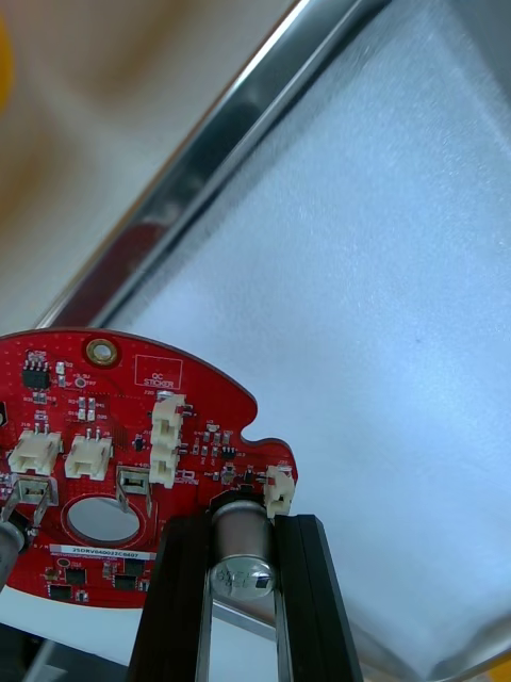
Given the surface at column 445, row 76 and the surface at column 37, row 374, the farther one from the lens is the surface at column 445, row 76.
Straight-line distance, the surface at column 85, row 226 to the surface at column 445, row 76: 13 centimeters.
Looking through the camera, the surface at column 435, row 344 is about 18 centimeters away.
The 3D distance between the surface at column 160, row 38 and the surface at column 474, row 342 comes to 17 centimeters.
